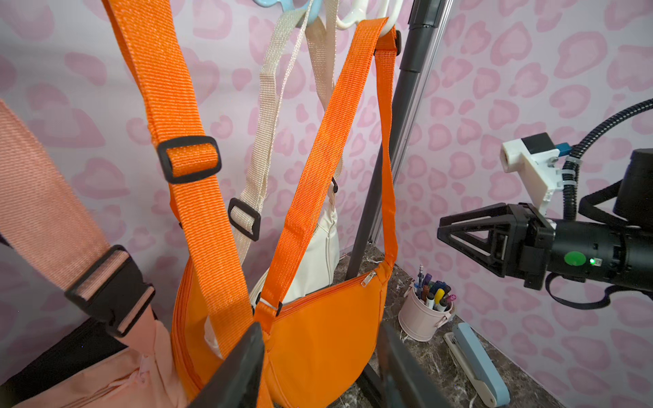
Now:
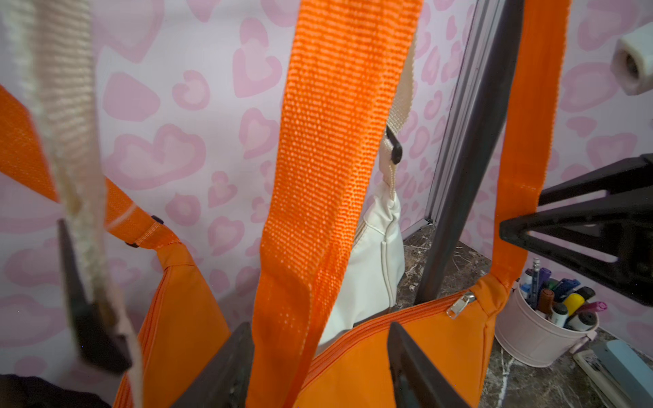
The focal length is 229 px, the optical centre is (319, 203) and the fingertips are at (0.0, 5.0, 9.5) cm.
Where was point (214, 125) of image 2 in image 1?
[231, 149]
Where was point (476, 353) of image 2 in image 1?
[376, 306]
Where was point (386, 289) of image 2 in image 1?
[327, 270]
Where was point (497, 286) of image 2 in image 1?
[387, 266]
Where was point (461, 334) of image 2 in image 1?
[368, 296]
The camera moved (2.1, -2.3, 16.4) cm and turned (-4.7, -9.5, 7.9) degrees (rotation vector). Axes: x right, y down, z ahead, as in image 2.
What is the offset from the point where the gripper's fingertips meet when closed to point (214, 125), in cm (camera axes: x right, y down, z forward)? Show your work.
Match in image 1: (231, 149)
Lens distortion: small
Without the rotation = (231, 149) rotated by (4.7, 9.5, -7.9) degrees = (263, 142)
Shift in x = 263 - 214 = 49 px
Pixels from centre = 263 - 319 = -56 px
Depth = (focal length * move right - pixels from centre * move ahead) / shift = (229 * 2.1 - (-56) * 16.4) / 49 = (480.9 - (-918.4)) / 49 = 1399.3 / 49 = 28.6 cm
Right of the camera ~ -13.2 cm
Down from the camera ~ -9.1 cm
From the fingertips = (right, down, depth) - fingertips = (-13.2, -9.1, 28.6) - (0.0, 5.0, 9.5) = (-13.2, -14.1, 19.1) cm
Between the fingers? no
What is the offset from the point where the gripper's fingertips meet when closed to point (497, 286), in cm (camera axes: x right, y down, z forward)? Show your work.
Match in image 1: (387, 266)
Lens distortion: small
Without the rotation = (387, 266) rotated by (4.7, 9.5, -7.9) degrees = (436, 237)
Shift in x = 436 - 497 = -61 px
Pixels from centre = 436 - 319 = 117 px
Depth = (focal length * move right - pixels from centre * move ahead) / shift = (229 * 2.1 - 117 * 16.4) / (-61) = (480.9 - 1918.8) / (-61) = -1437.9 / (-61) = 23.6 cm
Right of the camera ~ 18.4 cm
Down from the camera ~ 8.0 cm
From the fingertips = (right, down, depth) - fingertips = (18.4, 8.0, 23.6) - (0.0, 5.0, 9.5) = (18.4, 3.0, 14.1) cm
Between the fingers? no
